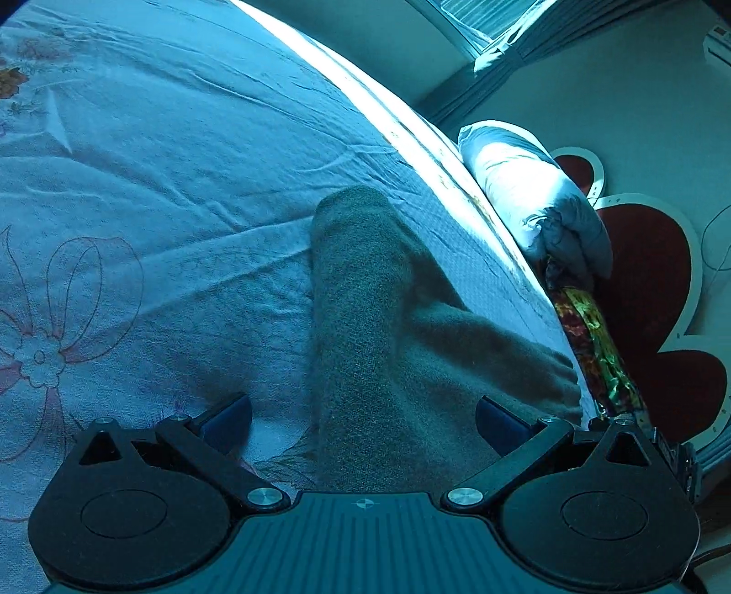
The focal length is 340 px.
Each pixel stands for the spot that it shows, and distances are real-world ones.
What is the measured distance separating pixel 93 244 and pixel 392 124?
2.111 feet

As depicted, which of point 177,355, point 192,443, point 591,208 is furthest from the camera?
point 591,208

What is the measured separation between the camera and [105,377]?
0.09 metres

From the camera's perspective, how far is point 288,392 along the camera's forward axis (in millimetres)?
146

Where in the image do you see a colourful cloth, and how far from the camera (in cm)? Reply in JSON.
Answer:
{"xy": [593, 337], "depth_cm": 74.7}

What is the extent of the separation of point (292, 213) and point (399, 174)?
10.62 inches

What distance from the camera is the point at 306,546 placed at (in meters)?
0.05

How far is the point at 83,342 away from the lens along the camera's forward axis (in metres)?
0.09

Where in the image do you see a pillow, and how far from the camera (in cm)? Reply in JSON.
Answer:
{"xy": [539, 197], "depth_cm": 76.9}

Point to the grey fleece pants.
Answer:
[379, 320]

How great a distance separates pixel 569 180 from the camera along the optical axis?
79.5 centimetres

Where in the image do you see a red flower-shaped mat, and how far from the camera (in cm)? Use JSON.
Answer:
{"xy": [653, 283], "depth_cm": 92.4}

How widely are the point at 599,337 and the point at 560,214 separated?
0.34 meters

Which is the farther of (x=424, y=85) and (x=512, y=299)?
(x=424, y=85)

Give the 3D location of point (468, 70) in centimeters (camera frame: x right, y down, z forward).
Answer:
(51.9, -124.3, 133.2)

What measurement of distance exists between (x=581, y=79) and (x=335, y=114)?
6.047ft

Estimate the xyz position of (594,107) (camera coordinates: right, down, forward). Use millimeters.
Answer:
(1183, -1088, 1219)

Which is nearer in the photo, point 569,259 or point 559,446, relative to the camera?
point 559,446

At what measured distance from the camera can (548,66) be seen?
1247 millimetres

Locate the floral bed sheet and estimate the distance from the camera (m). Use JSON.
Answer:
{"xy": [159, 182], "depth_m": 0.154}

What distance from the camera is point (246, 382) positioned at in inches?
5.31

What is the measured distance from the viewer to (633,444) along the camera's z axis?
0.225ft
